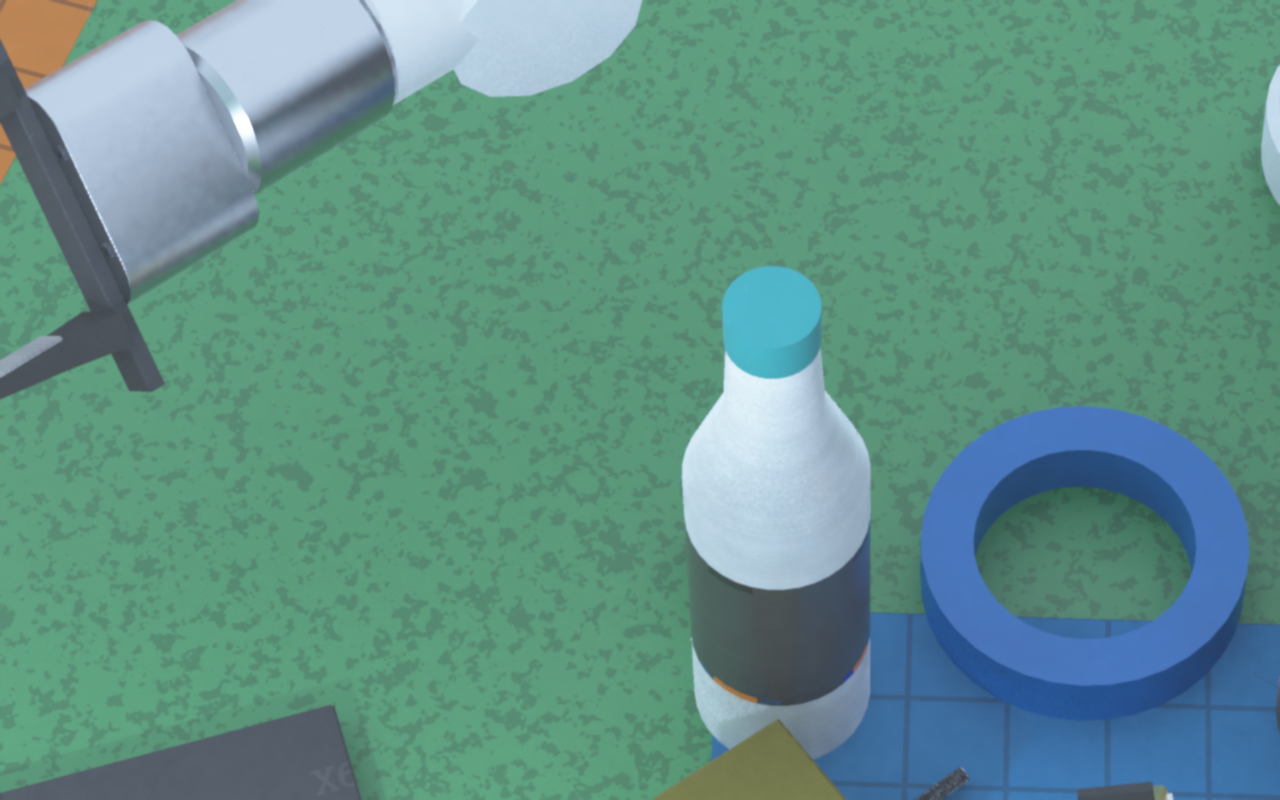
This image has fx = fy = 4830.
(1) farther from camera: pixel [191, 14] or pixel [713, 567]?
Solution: Farther: pixel [191, 14]
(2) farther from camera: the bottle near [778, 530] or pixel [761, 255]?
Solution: Farther: pixel [761, 255]
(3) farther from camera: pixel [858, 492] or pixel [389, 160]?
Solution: Farther: pixel [389, 160]
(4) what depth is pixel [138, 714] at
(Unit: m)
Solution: Pixel [138, 714] sits about 1.66 m away.
